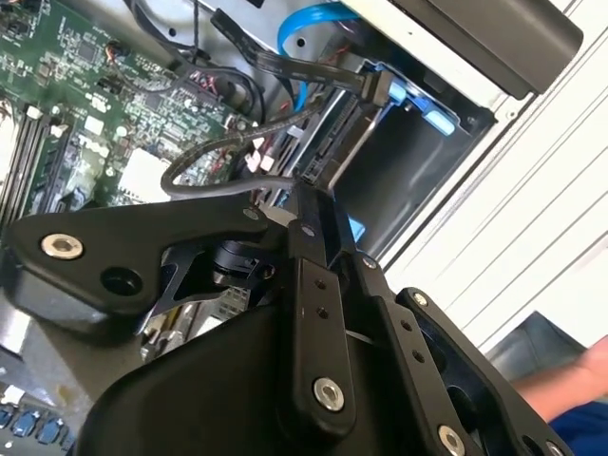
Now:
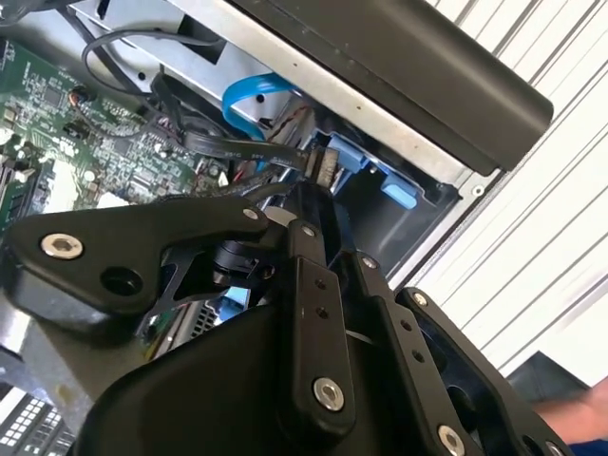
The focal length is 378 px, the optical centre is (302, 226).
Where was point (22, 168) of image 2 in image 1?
[57, 123]
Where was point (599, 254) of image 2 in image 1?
[603, 209]
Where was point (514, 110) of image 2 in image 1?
[548, 36]
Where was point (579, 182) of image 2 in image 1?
[586, 139]
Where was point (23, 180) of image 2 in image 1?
[58, 134]
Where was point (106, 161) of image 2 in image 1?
[137, 116]
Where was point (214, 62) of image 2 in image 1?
[258, 5]
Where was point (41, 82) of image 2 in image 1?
[75, 37]
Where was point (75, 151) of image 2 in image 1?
[107, 107]
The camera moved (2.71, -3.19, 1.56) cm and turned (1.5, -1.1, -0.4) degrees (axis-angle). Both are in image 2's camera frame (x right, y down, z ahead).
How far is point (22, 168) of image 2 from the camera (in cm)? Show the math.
In image 1: (57, 123)
Lens distortion: small
Corrected for the turn = (57, 123) rotated by (-1.5, 1.1, 0.4) degrees = (69, 133)
Disparity in x = 69 − 22 = 47 px
Pixels from centre = 69 − 302 = -233 px
Depth = (focal length × move right − pixels from centre × move ahead) / disparity = (378 × 2.71 − (-233) × 1.56) / 47 = (1024.38 − (-363.48)) / 47 = 1387.86 / 47 = 29.5 cm
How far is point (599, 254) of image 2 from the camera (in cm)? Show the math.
In image 1: (603, 209)
Lens distortion: small
Corrected for the turn = (603, 209) rotated by (-1.5, 1.1, 0.4) degrees = (615, 221)
Disparity in y = 221 − 254 = -33 px
Pixels from centre = 221 − 226 = -5 px
Depth = (focal length × move down − pixels from centre × move ahead) / disparity = (378 × (-3.19) − (-5) × 1.56) / (-33) = (-1205.82 − (-7.8)) / (-33) = -1198.02 / (-33) = 36.3 cm
